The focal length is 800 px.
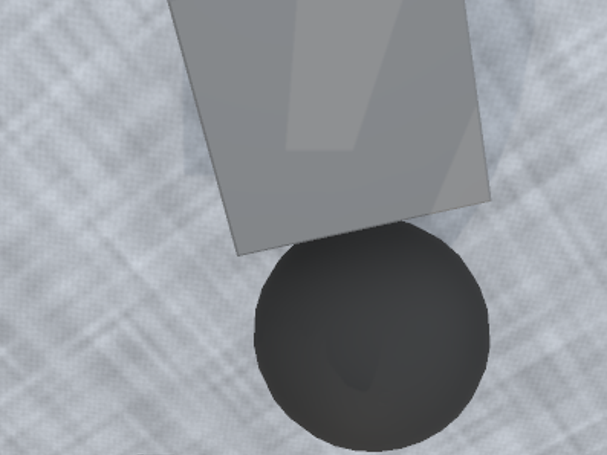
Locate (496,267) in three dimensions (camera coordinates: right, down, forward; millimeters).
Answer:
(37, 8, 157)

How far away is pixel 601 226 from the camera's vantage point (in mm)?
155

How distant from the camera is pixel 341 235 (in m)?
0.129

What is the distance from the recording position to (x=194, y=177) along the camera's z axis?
0.147 meters

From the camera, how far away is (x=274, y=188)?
0.111 m

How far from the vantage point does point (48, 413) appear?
0.165 meters

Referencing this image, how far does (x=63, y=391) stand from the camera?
163 millimetres

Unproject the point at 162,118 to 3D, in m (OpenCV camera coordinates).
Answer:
(-0.025, -0.020, 0.143)

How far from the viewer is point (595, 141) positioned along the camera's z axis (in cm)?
14.9

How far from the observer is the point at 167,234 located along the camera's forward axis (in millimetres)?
151
